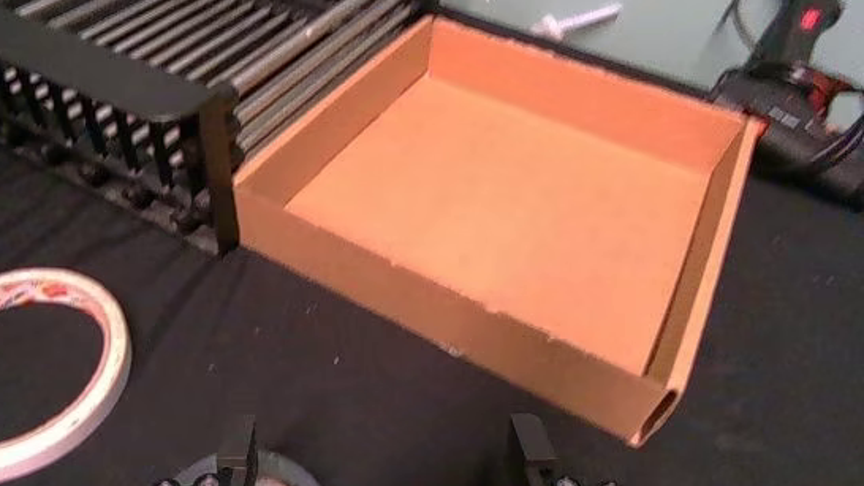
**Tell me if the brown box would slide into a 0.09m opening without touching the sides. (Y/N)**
N

